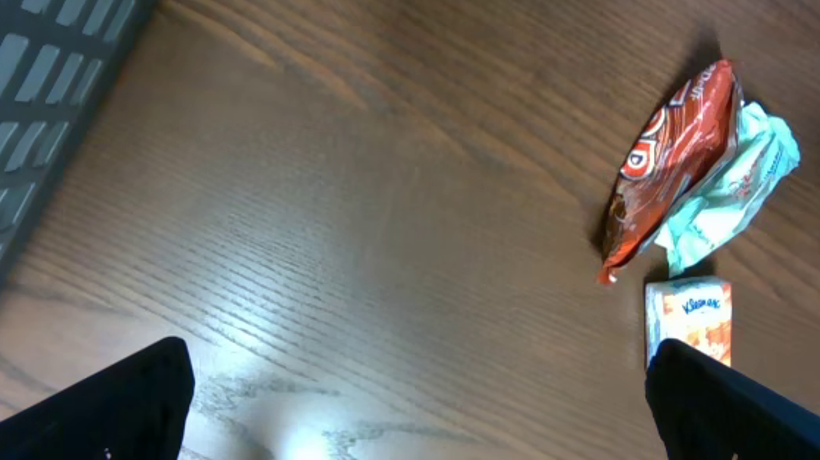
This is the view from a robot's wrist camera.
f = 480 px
Input: How far ahead, along the approach direction, is the orange-red snack wrapper near [687, 142] from the gripper fingers? Measure in inches. Answer in a sentence.
Output: Along the gripper's pointing direction, the orange-red snack wrapper near [687, 142] lies ahead of the fingertips by 9 in.
Input: gripper to the mint-green pouch: go left or go right? Answer in a sentence.
Output: In the photo, the mint-green pouch is found to the right of the gripper.
Input: does the gripper need to shift left to line up with the orange-red snack wrapper near [687, 142]
Output: Nope
Input: How much approach distance remains between the fingertips and the mint-green pouch? Measure in inches. Answer in a sentence.
Output: The forward offset of the mint-green pouch from the gripper's fingertips along the gripper's axis is 8 in.
